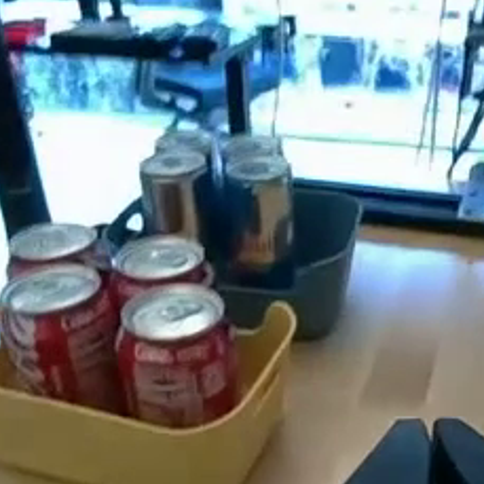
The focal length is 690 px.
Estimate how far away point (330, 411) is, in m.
0.500
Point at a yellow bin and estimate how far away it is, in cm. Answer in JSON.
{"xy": [172, 468], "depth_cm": 38.5}
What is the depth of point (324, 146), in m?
3.614
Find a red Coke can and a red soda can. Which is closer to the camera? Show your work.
Red Coke can: at (49, 242), depth ≈ 44.4 cm
Red soda can: at (176, 343), depth ≈ 35.6 cm
Compare the depths: 35.6 < 44.4
Answer: red soda can
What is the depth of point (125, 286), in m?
0.410
